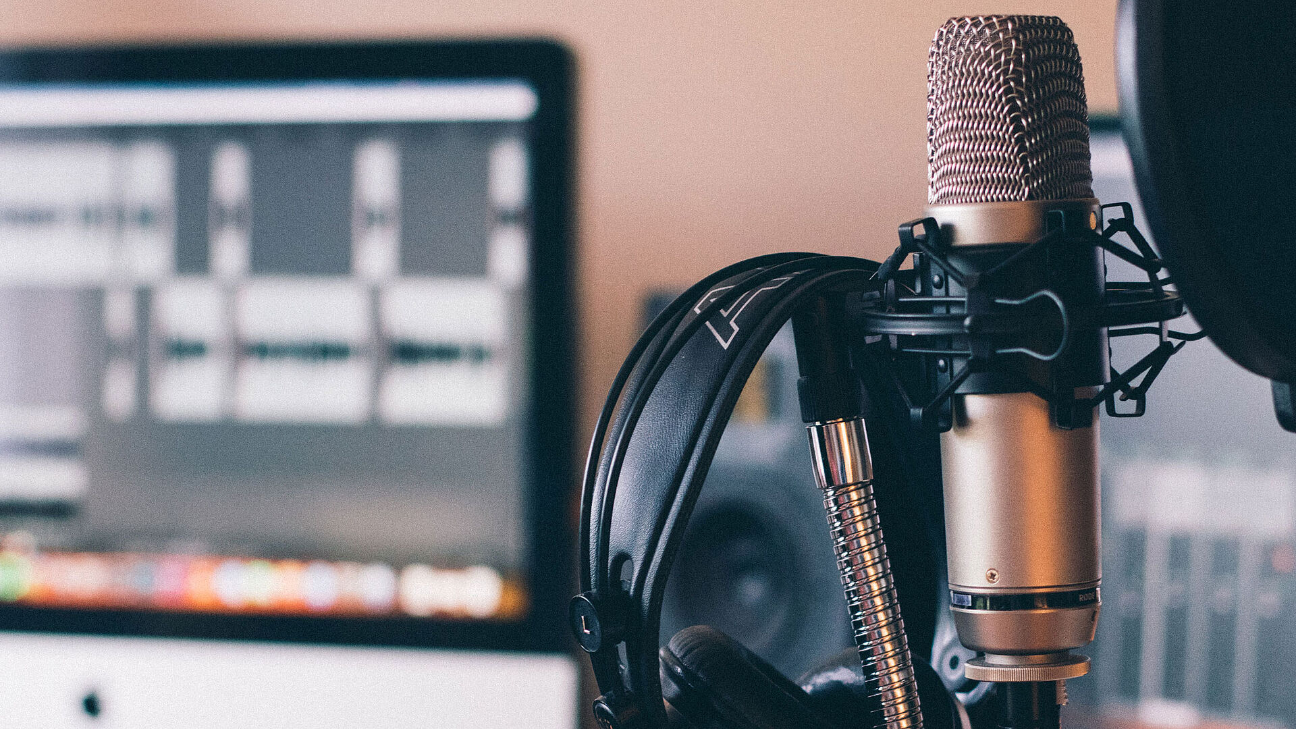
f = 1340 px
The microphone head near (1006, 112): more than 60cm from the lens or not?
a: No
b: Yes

a

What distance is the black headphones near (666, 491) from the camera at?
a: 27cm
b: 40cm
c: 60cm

b

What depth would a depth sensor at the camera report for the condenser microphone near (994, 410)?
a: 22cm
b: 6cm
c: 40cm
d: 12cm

c

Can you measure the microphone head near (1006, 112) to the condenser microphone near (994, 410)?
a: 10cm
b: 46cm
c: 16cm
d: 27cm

a

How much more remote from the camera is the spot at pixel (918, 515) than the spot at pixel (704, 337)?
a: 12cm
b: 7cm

b

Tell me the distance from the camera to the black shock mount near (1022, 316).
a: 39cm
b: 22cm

a

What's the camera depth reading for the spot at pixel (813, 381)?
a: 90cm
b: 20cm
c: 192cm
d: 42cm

d

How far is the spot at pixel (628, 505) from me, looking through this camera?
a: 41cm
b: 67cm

a

